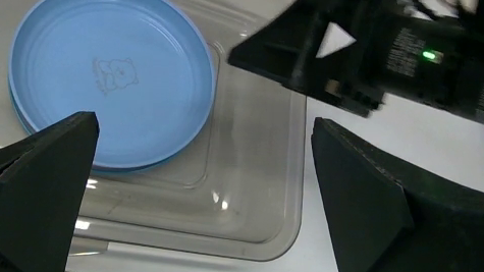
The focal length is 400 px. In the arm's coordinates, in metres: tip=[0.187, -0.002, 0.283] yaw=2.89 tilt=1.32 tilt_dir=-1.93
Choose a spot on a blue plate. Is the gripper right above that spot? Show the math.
Blue plate: pixel (108, 49)
Where the gripper would land: (102, 204)
Offset right in the image: about -0.016 m
Offset up in the image: about 0.149 m
Image right, in the arm's axes = (cos(yaw), sin(yaw)) = (cos(2.89), sin(2.89)) = (-0.969, 0.249)
Image up, in the arm's axes = (-sin(yaw), cos(yaw)) = (-0.249, -0.969)
Move = offset right * image right + offset up * image up = -0.016 * (-0.969, 0.249) + 0.149 * (-0.249, -0.969) = (-0.022, -0.148) m
Goal = tip + move = (0.187, -0.002) + (-0.022, -0.148) = (0.165, -0.150) m
Length of the move = sqrt((-0.022)^2 + (-0.148)^2) = 0.150 m
Lined up (within 0.02 m)? 0.150 >= 0.02, so no
